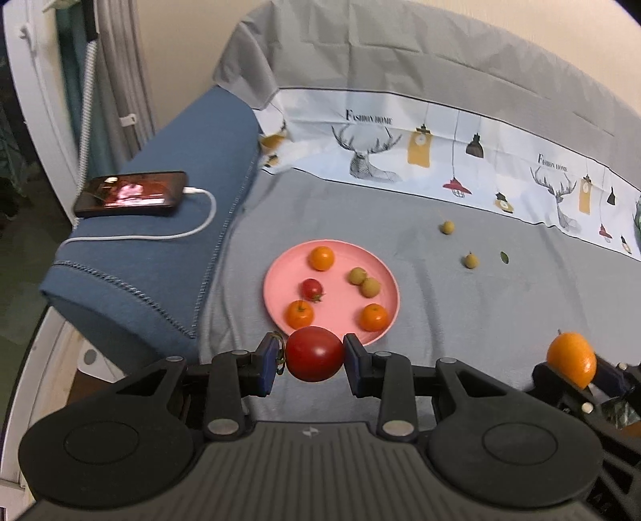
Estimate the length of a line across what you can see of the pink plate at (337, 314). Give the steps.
Real size ≈ 20.4 cm
Edges: (264, 281), (399, 299)
Size in the image = sqrt((399 - 264)^2 + (299 - 281)^2) = 136 px
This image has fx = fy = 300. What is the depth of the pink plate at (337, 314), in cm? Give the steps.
Depth = focal length * real size / size in the image = 300 * 20.4 / 136 = 45.0 cm
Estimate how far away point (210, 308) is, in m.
0.402
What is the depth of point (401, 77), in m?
0.613
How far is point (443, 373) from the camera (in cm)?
8.6
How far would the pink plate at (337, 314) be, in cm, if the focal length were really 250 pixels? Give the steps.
Depth = focal length * real size / size in the image = 250 * 20.4 / 136 = 37.5 cm
